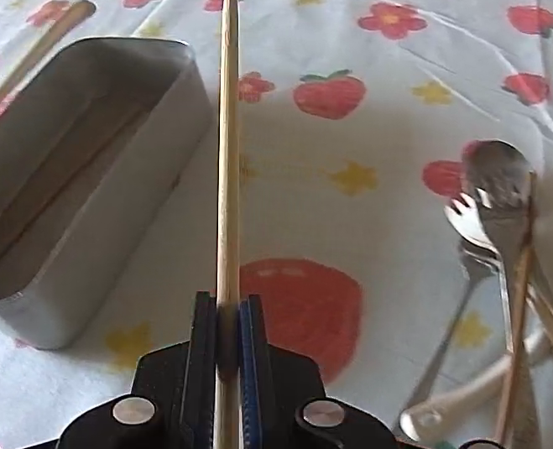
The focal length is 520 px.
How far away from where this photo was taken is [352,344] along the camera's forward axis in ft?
0.789

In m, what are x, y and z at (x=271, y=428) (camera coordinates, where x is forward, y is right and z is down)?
(0.081, 0.000, 0.034)

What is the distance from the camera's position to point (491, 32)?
1.209 ft

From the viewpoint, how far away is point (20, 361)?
0.257m

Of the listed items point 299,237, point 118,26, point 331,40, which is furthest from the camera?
point 118,26

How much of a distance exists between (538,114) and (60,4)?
513 millimetres

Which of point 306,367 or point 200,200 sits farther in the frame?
point 200,200

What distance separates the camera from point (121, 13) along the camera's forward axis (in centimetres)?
47.8

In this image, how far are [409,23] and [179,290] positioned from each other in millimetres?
280

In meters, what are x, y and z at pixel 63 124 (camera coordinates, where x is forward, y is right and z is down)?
(0.367, -0.163, -0.075)

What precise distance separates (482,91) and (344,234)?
5.96 inches

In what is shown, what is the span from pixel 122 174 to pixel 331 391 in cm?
15.4

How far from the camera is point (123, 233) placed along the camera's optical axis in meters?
0.280

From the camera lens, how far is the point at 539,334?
0.734 ft

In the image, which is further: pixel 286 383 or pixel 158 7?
pixel 158 7

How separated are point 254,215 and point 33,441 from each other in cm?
17.5

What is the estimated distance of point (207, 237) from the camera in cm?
29.2

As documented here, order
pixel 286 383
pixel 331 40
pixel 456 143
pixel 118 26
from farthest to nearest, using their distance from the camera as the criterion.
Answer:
pixel 118 26 > pixel 331 40 > pixel 456 143 > pixel 286 383

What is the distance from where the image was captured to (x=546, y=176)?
0.279 meters

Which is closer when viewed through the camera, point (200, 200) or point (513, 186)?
point (513, 186)

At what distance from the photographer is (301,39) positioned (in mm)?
395

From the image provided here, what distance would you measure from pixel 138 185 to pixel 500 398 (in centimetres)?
21.8

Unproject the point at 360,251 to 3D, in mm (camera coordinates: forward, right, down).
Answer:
(271, 44, 14)
